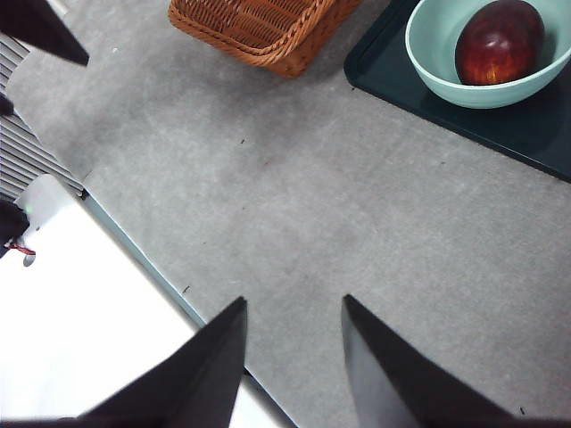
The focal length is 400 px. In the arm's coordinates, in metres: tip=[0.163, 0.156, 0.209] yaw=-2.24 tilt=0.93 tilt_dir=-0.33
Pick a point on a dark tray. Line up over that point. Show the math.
Dark tray: pixel (530, 129)
Spot straight below the gripper: (403, 375)
Offset right in the image: about 0.115 m
Offset up in the image: about 0.169 m
Image right, in the arm's axes = (cos(yaw), sin(yaw)) = (cos(-2.24), sin(-2.24)) = (-0.620, -0.784)
Image up, in the arm's axes = (-sin(yaw), cos(yaw)) = (0.784, -0.620)
Move = offset right * image right + offset up * image up = 0.115 * (-0.620, -0.784) + 0.169 * (0.784, -0.620) = (0.061, -0.195) m
New position = tip + move = (0.163, 0.156) + (0.061, -0.195) = (0.224, -0.039) m
Length of the move = sqrt(0.061^2 + (-0.195)^2) = 0.204 m
Lined up to begin with (within 0.02 m)? 0.204 >= 0.02, so no
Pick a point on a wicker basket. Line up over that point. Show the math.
Wicker basket: pixel (282, 48)
Spot straight below the gripper: (403, 375)
Offset right in the image: about -0.061 m
Offset up in the image: about 0.263 m
Image right, in the arm's axes = (cos(yaw), sin(yaw)) = (cos(-2.24), sin(-2.24)) = (-0.620, -0.784)
Image up, in the arm's axes = (-sin(yaw), cos(yaw)) = (0.784, -0.620)
Move = offset right * image right + offset up * image up = -0.061 * (-0.620, -0.784) + 0.263 * (0.784, -0.620) = (0.244, -0.115) m
New position = tip + move = (0.163, 0.156) + (0.244, -0.115) = (0.407, 0.041) m
Length of the move = sqrt(0.244^2 + (-0.115)^2) = 0.270 m
Lined up to begin with (within 0.02 m)? 0.270 >= 0.02, so no
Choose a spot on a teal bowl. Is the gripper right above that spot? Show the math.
Teal bowl: pixel (437, 22)
Spot straight below the gripper: (403, 375)
Offset right in the image: about 0.067 m
Offset up in the image: about 0.267 m
Image right, in the arm's axes = (cos(yaw), sin(yaw)) = (cos(-2.24), sin(-2.24)) = (-0.620, -0.784)
Image up, in the arm's axes = (-sin(yaw), cos(yaw)) = (0.784, -0.620)
Move = offset right * image right + offset up * image up = 0.067 * (-0.620, -0.784) + 0.267 * (0.784, -0.620) = (0.168, -0.218) m
New position = tip + move = (0.163, 0.156) + (0.168, -0.218) = (0.331, -0.062) m
Length of the move = sqrt(0.168^2 + (-0.218)^2) = 0.275 m
Lined up (within 0.02 m)? 0.275 >= 0.02, so no
